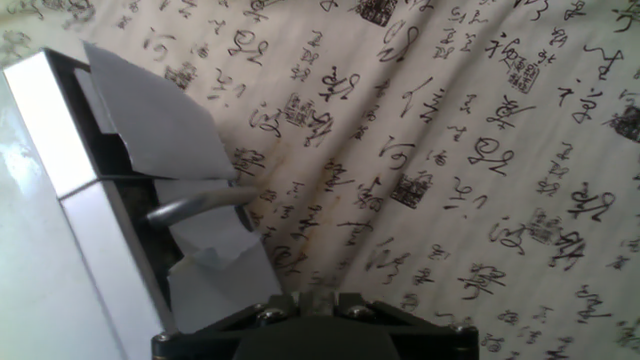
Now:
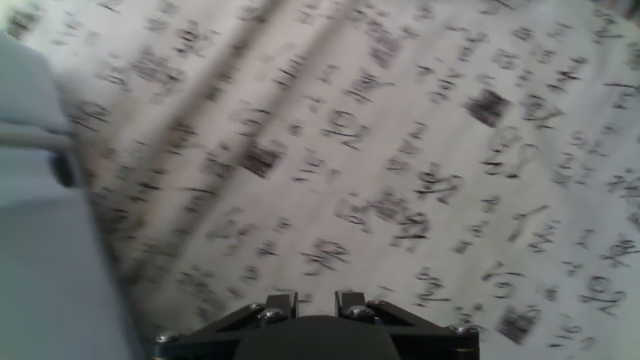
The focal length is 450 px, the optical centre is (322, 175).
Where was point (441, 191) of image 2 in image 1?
[594, 209]
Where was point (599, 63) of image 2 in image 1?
out of view
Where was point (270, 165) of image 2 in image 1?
[419, 195]
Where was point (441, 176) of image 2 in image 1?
[593, 194]
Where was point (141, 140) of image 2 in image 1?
[300, 181]
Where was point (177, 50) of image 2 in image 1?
[322, 95]
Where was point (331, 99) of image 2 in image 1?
[474, 127]
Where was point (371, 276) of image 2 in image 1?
[530, 297]
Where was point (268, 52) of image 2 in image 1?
[408, 88]
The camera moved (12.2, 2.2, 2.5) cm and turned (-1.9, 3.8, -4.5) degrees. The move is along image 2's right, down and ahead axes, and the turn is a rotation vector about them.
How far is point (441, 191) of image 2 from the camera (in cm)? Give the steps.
Match in image 1: (594, 209)
Lens distortion: small
Corrected for the turn = (594, 209) rotated by (1.9, -3.8, 4.5) degrees = (551, 212)
Shift in x = 551 − 441 = 110 px
Pixels from centre = 551 − 322 = 229 px
Depth = (focal length × move right − pixels from centre × move ahead) ÷ shift = (450 × 12.2 − 229 × 2.5) ÷ 110 = (5490 − 572.5) ÷ 110 = 4917.5 ÷ 110 = 44.7 cm
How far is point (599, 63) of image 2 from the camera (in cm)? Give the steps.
Match in image 1: out of view, so can't triangulate
Estimated depth ≈ 45.0 cm
